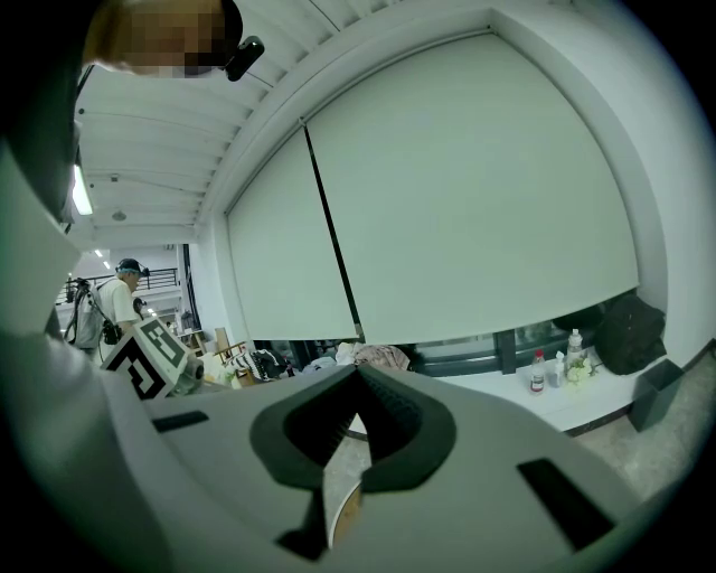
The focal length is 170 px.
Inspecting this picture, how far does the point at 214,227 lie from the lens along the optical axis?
199.9cm

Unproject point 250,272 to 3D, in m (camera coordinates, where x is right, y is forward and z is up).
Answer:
(-1.281, 1.806, 0.124)

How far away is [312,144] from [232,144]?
3.820 ft

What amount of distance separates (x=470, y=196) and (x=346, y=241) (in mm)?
738

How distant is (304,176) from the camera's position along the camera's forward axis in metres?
1.181

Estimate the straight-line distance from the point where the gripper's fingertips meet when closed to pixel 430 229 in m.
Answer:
0.841

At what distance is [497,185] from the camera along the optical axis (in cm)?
59.1

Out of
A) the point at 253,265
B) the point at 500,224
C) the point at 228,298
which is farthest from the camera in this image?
the point at 228,298

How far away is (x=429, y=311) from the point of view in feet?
2.776

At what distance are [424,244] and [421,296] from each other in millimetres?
268

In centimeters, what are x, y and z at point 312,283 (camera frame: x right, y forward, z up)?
(-34.3, 125.1, -0.6)

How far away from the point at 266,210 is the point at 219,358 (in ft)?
5.581

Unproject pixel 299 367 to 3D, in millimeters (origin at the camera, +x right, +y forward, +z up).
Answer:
(-606, 1586, -874)

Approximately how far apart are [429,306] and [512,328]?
0.439 metres

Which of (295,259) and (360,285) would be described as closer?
(360,285)

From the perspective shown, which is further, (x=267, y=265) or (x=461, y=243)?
(x=267, y=265)

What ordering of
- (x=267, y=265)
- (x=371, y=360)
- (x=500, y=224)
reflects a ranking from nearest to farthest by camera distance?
(x=500, y=224), (x=371, y=360), (x=267, y=265)

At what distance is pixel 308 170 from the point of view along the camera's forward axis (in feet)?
3.793

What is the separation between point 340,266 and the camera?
3.624 ft

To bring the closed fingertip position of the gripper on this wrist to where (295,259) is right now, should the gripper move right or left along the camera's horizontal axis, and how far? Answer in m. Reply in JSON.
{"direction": "left", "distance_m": 0.498}

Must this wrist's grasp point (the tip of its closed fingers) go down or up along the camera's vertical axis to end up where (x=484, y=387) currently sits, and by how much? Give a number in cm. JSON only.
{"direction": "down", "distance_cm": 49.6}

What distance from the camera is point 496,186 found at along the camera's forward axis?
1.952 ft

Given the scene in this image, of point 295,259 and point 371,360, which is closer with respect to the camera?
point 371,360

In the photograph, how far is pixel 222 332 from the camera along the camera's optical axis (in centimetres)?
222.0

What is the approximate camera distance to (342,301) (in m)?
1.123

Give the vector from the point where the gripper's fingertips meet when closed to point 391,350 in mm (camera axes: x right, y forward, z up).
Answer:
(199, 834, -345)

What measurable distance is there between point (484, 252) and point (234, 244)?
2.706 metres
